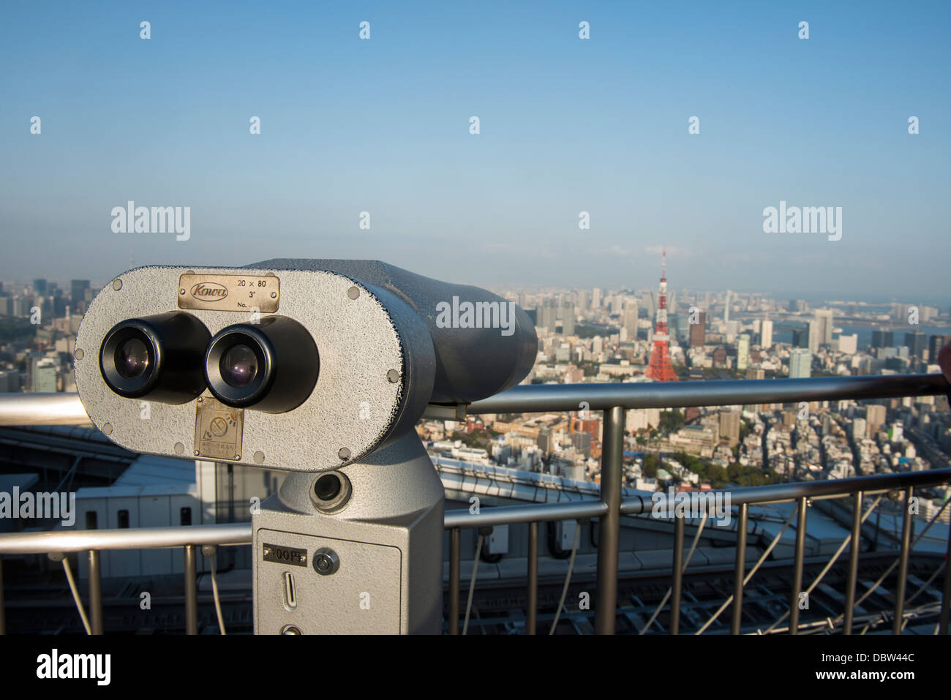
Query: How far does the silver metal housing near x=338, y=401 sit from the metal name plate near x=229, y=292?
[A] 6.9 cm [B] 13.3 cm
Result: [B]
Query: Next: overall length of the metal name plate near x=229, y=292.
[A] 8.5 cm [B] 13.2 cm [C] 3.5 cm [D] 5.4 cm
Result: [A]
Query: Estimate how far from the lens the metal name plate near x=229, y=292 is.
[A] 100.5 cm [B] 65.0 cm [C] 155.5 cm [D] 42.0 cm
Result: [B]
